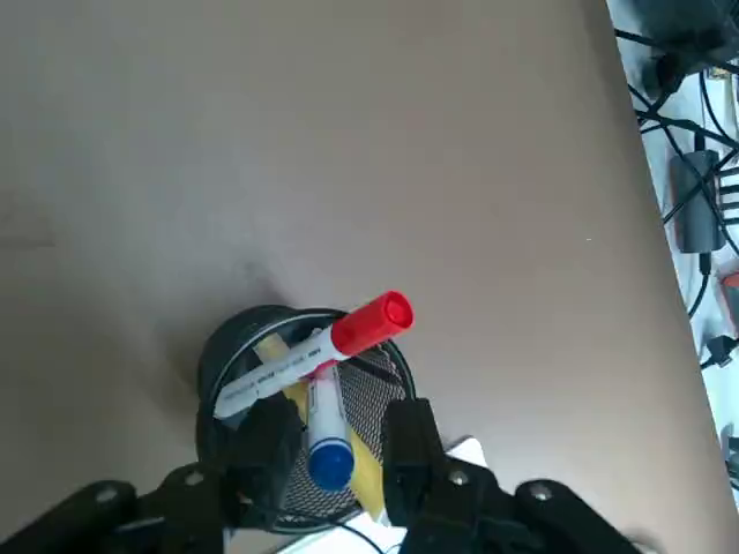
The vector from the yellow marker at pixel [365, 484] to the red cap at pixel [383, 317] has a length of seven centimetres.
